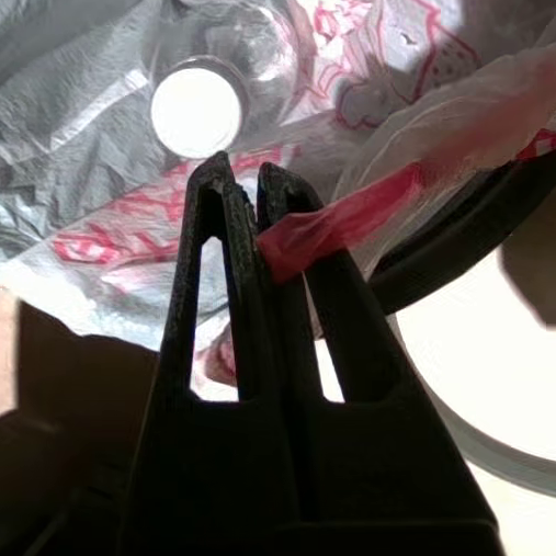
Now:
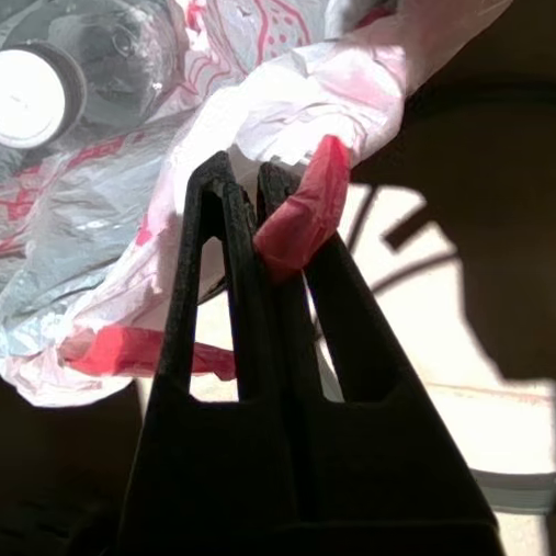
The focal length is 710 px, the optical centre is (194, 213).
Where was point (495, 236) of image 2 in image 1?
out of view
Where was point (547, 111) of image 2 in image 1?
out of view
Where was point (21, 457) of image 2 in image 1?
[98, 420]
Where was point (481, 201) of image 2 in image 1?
out of view
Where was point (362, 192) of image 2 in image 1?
hidden
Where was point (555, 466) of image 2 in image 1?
out of view
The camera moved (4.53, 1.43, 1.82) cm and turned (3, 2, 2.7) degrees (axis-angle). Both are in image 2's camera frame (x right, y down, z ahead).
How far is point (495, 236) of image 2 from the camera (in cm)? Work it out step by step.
Match in image 1: out of view, so can't triangulate
Depth ~ 41.4 cm
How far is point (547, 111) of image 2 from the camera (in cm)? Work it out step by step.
Match in image 1: out of view, so can't triangulate
Depth ~ 38.9 cm
